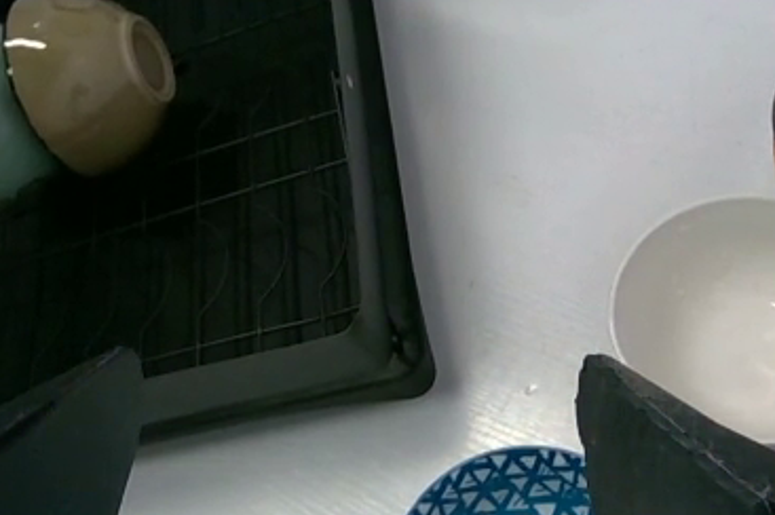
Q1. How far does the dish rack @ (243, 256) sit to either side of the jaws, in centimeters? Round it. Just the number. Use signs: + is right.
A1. -8

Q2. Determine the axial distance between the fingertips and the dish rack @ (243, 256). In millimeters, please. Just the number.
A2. 241

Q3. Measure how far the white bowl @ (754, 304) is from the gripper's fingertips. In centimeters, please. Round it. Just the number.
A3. 31

